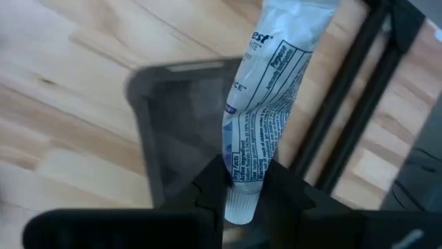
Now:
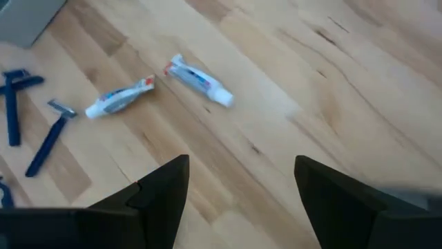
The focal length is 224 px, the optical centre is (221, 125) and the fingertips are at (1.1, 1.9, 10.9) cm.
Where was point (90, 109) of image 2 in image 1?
out of view
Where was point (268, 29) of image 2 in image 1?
out of view
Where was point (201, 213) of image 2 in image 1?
[19, 165]
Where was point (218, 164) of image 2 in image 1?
[14, 110]
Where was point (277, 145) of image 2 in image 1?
[71, 71]
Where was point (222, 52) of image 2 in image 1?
out of view
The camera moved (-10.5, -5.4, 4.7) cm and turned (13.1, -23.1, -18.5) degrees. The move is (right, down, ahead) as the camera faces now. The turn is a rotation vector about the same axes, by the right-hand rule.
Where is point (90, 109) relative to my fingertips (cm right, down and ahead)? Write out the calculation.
Match in image 1: out of view, so can't triangulate
Depth by eye ≈ 29.3 cm
Right of the camera ≈ -17.3 cm
Down from the camera ≈ -2.1 cm
Offset = (right, down, depth) − fingertips = (-17.3, -2.1, 29.3) − (1.1, 1.9, 10.9) = (-18.4, -4.0, 18.4) cm
Is that point where the fingertips would close? no
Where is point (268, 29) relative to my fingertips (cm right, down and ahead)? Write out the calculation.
Match in image 1: out of view, so can't triangulate
Depth by eye ≈ 28.0 cm
Right of the camera = (x − centre x) × depth / focal length = (268 − 221) × 28.0 / 224 = 5.9 cm
Down from the camera = (y − centre y) × depth / focal length = (29 − 125) × 28.0 / 224 = -12.0 cm
Offset = (right, down, depth) − fingertips = (5.9, -12.0, 28.0) − (1.1, 1.9, 10.9) = (4.8, -13.9, 17.1) cm
Is that point where the fingertips would close? no
